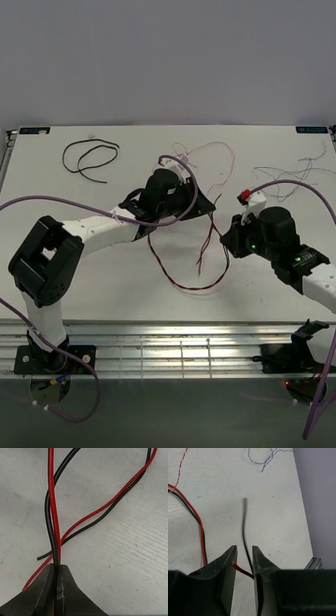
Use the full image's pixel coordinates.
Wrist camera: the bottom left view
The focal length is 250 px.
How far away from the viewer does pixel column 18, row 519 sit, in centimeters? 28.5cm.
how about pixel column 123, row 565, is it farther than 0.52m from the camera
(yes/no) No.
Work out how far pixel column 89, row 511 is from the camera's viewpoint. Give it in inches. 10.6in.
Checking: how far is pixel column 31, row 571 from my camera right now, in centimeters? 27.1cm.
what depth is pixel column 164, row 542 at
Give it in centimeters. 24.8cm.
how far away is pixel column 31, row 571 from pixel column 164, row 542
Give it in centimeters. 14.1cm.
